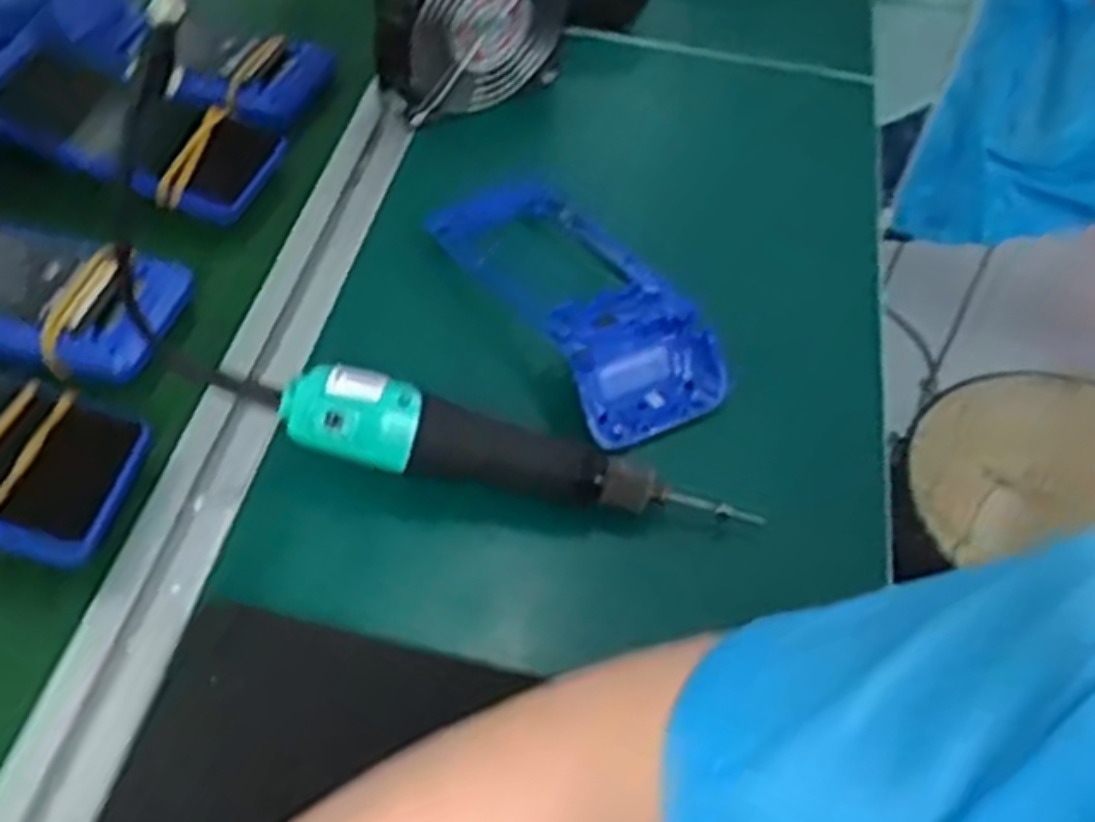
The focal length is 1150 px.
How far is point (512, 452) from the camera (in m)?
0.524
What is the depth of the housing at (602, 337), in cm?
63.1
